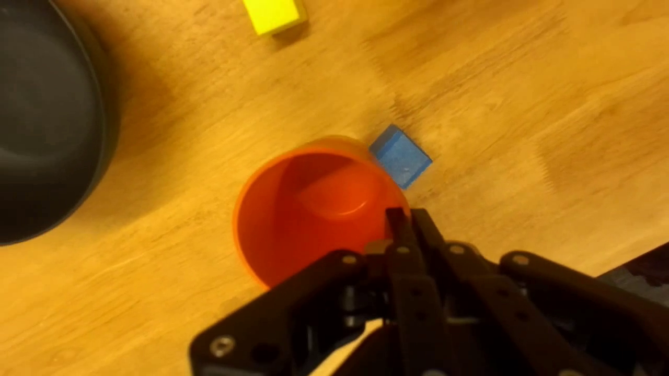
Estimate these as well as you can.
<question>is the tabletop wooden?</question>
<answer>Yes, it looks like wood.</answer>
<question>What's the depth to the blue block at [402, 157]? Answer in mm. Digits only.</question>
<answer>260</answer>
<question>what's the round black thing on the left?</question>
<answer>A black bowl, partly in view</answer>
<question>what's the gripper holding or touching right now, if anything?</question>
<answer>It appears to be gripping the rim of the orange cup.</answer>
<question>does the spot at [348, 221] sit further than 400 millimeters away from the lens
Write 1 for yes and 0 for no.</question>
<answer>0</answer>
